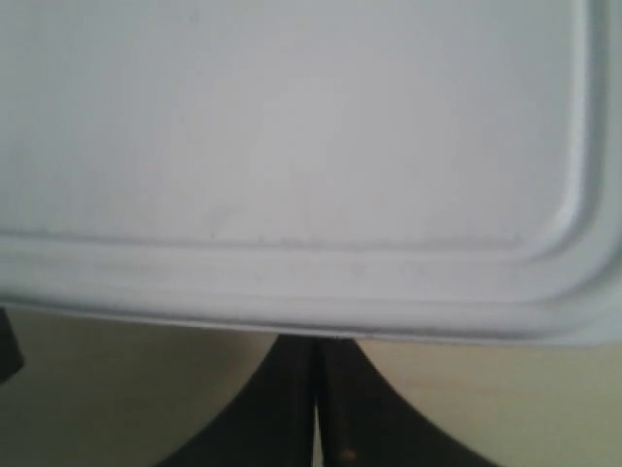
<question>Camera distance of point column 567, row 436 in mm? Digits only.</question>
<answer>125</answer>
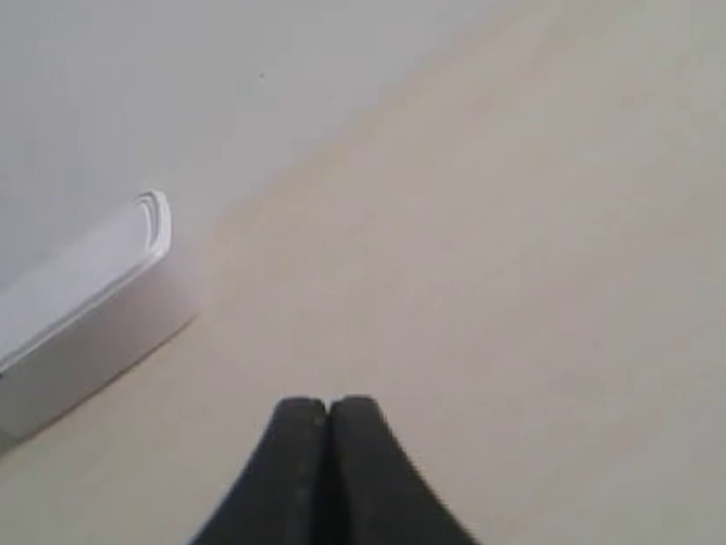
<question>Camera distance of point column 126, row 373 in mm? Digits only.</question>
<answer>605</answer>
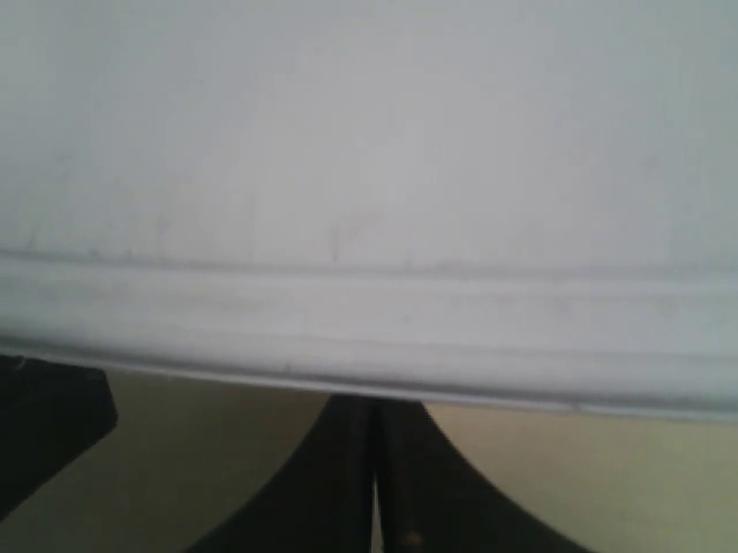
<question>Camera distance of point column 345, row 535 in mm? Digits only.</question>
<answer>63</answer>
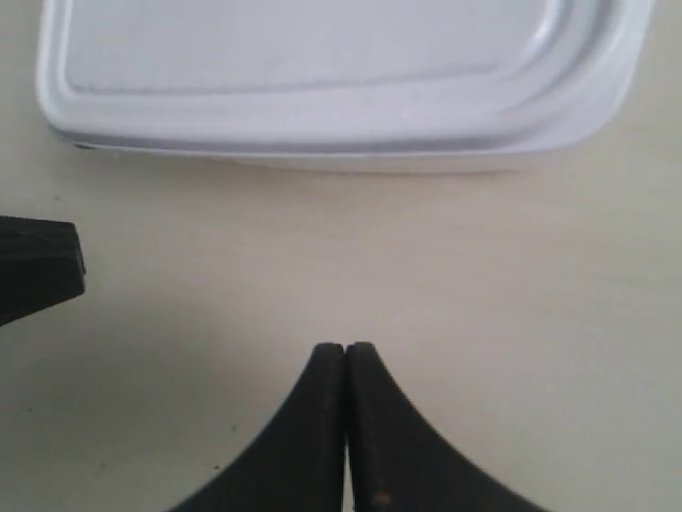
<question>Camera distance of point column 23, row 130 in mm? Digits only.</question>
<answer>300</answer>
